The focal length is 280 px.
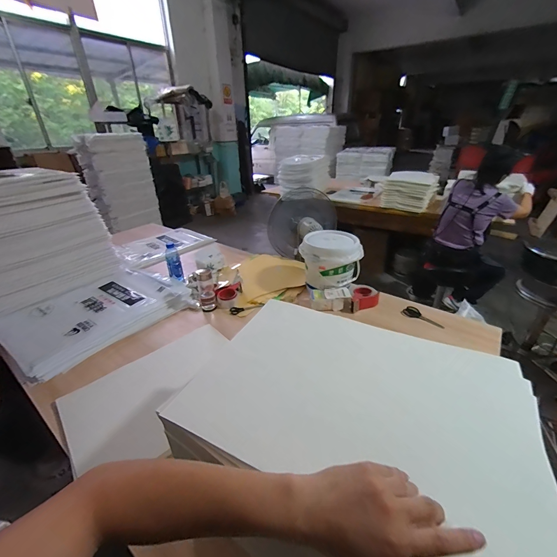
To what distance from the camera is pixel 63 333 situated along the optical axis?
1080mm

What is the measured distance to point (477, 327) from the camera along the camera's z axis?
44.05 inches

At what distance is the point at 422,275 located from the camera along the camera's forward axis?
2627 millimetres

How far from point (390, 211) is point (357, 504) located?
2.625 m

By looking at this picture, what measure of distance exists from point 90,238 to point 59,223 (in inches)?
5.34

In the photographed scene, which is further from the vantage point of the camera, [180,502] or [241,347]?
[241,347]

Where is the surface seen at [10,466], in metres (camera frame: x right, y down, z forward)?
(-0.930, 0.652, 0.977)

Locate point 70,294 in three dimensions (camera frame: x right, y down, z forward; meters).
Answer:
(-0.996, 0.077, 1.349)

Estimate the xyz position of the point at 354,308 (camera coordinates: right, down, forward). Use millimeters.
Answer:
(328, 131, 1210)

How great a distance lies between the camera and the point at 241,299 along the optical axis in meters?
1.317

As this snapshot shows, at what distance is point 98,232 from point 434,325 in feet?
5.145

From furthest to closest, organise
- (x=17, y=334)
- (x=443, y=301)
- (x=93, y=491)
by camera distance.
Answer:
(x=443, y=301) → (x=17, y=334) → (x=93, y=491)

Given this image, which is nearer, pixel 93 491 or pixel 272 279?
pixel 93 491

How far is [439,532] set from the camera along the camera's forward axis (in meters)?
0.265

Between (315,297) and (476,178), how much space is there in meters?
1.450

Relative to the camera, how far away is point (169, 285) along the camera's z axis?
1363mm

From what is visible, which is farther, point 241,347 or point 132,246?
point 132,246

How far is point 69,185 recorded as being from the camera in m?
1.204

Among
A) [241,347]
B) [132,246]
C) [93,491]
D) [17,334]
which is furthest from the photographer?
[132,246]

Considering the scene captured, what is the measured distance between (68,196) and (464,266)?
239.9 cm

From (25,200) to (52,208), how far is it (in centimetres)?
8.6

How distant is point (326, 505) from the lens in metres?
0.286

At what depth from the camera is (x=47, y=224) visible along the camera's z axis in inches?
47.27
